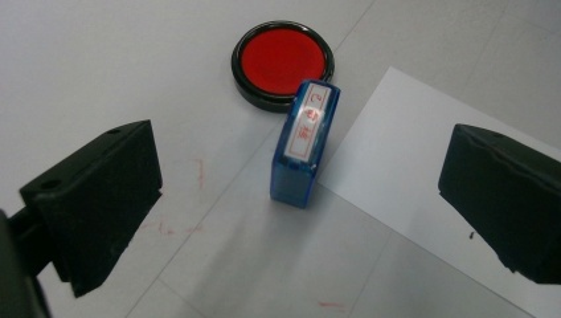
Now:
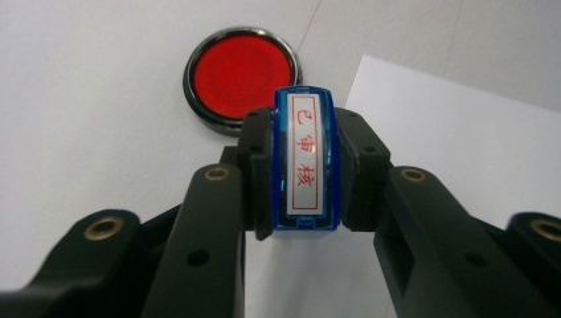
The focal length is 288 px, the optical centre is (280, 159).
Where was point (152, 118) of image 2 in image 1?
[199, 81]
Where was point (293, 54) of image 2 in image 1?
[329, 53]
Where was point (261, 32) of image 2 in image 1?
[306, 29]
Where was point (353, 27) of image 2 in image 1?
[387, 42]
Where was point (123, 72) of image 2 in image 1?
[183, 39]
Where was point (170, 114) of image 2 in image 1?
[214, 81]
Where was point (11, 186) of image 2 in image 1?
[73, 110]
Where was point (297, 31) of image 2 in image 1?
[336, 35]
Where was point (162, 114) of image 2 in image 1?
[207, 79]
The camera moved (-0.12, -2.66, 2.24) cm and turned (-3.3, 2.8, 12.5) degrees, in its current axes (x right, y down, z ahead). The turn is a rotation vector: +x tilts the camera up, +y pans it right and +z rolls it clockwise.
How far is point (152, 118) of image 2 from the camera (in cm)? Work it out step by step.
In image 1: (199, 81)
Lens distortion: small
Without the rotation = (199, 81) rotated by (3.3, -2.8, -12.5) degrees = (165, 83)
Disparity in y = 83 - 118 = -35 px
Pixels from centre = 83 - 159 = -76 px
Depth = (focal length * move down - pixels from centre * move ahead) / disparity = (288 * (-2.66) - (-76) * 2.24) / (-35) = (-766.08 - (-170.24)) / (-35) = -595.84 / (-35) = 17.0 cm
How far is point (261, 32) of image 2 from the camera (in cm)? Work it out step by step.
In image 1: (306, 29)
Lens distortion: small
Without the rotation = (306, 29) rotated by (3.3, -2.8, -12.5) degrees = (261, 8)
Disparity in y = 8 - 32 = -24 px
Pixels from centre = 8 - 159 = -151 px
Depth = (focal length * move down - pixels from centre * move ahead) / disparity = (288 * (-2.66) - (-151) * 2.24) / (-24) = (-766.08 - (-338.24)) / (-24) = -427.84 / (-24) = 17.8 cm
